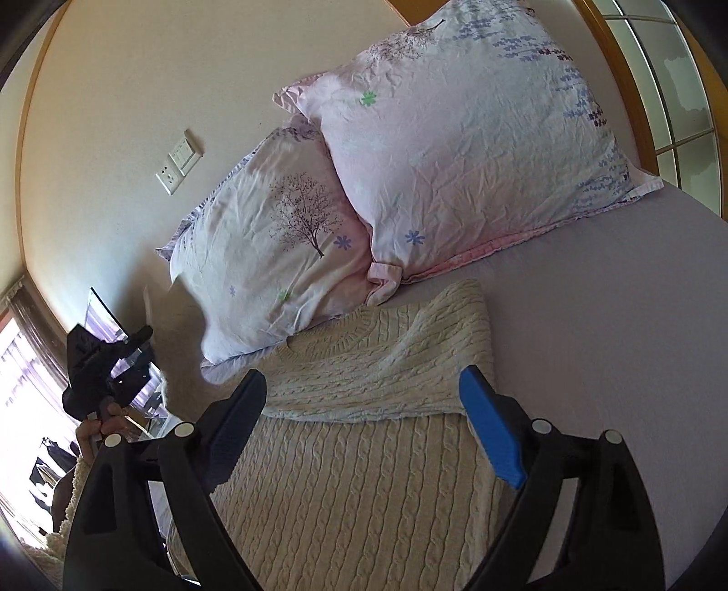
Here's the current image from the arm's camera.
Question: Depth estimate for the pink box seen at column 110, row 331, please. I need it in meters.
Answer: No pink box visible.

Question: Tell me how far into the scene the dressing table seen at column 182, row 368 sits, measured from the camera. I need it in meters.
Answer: Not in this picture.

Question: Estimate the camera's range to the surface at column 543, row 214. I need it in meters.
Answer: Approximately 0.287 meters.

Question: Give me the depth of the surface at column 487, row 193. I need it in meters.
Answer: Approximately 0.290 meters.

